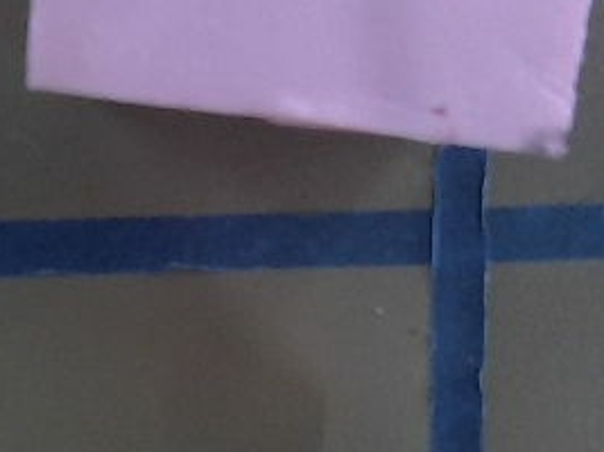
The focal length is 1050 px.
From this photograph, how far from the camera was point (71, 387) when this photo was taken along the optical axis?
0.176m

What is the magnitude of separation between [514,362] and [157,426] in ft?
0.207

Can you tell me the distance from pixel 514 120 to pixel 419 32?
0.048 feet

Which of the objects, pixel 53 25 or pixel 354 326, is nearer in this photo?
pixel 53 25

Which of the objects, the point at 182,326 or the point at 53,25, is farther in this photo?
the point at 182,326

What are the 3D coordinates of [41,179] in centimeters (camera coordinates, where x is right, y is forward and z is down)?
(-4.3, 17.0, -0.8)

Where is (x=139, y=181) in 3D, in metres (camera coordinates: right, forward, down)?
(-0.027, 0.173, -0.007)

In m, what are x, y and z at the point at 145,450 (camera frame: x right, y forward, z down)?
(-0.027, 0.180, 0.039)

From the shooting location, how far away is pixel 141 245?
174 mm

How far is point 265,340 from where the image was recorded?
0.180 m

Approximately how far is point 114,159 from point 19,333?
33mm

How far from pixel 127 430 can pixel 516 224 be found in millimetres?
75

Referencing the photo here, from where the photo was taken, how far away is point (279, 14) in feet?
0.376

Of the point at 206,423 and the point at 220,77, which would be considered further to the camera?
the point at 206,423

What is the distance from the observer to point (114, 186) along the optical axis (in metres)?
0.172

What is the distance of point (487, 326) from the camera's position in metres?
0.187

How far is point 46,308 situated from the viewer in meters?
0.173

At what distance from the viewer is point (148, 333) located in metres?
0.177

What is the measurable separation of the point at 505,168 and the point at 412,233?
19 millimetres

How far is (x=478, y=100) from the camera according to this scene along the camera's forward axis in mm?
119
